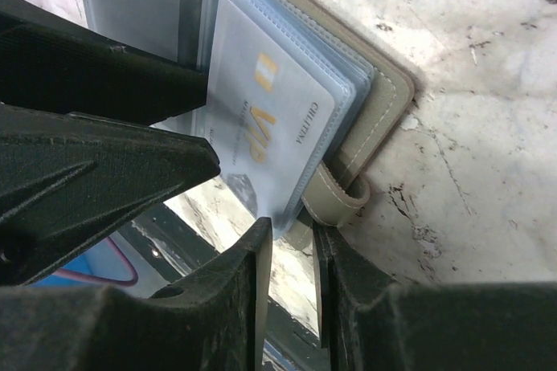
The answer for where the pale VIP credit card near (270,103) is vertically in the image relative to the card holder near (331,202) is up.
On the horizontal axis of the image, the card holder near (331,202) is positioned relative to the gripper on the right.
